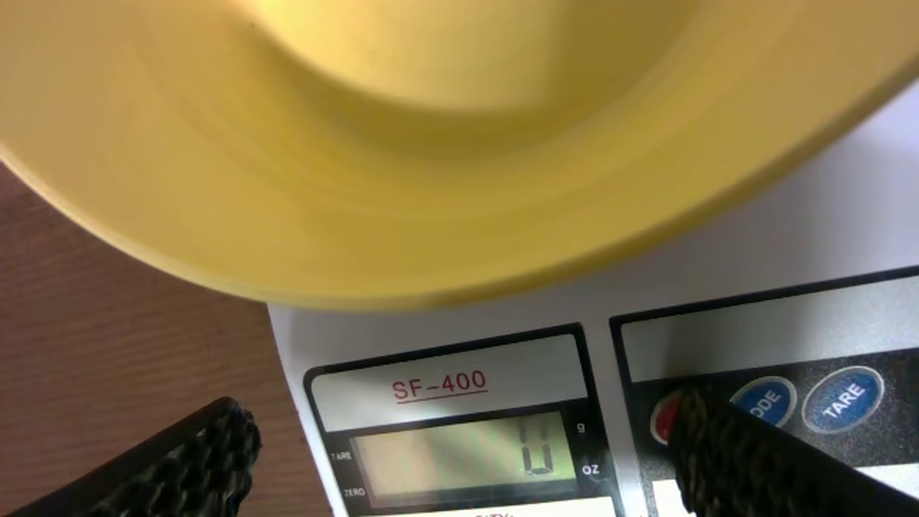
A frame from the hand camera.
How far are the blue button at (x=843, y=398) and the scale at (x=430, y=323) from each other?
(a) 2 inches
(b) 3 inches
(b) 3 inches

